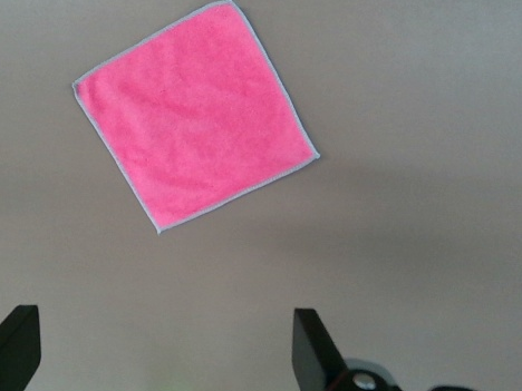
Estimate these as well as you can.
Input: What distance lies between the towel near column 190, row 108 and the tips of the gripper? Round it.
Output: Looks like 42 centimetres.
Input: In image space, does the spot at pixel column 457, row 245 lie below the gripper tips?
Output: No.
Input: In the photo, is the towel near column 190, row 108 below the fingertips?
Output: No.
